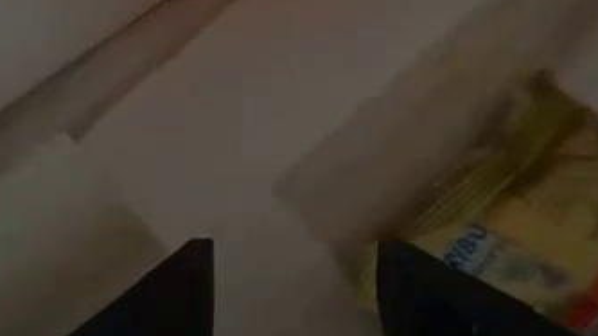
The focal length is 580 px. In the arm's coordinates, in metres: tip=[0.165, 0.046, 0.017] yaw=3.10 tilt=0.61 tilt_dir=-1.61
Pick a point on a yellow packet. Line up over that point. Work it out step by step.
Yellow packet: at (566, 243)
Where the gripper would land: (289, 280)
Gap right in the image ≈ 0.064 m
Gap up in the image ≈ 0.008 m
Image right, in the arm's axes = (cos(yaw), sin(yaw)) = (cos(3.10), sin(3.10)) = (-0.999, 0.042)
Image up, in the arm's axes = (-sin(yaw), cos(yaw)) = (-0.042, -0.999)
Move = gap right × image right + gap up × image up = 0.064 × (-0.999, 0.042) + 0.008 × (-0.042, -0.999) = (-0.064, -0.005) m
New position = tip + move = (0.165, 0.046) + (-0.064, -0.005) = (0.101, 0.041) m
Distance to move = √((-0.064)² + (-0.005)²) = 0.064 m
Lined up before moving (within 0.02 m)? 0.064 ≥ 0.02, so no
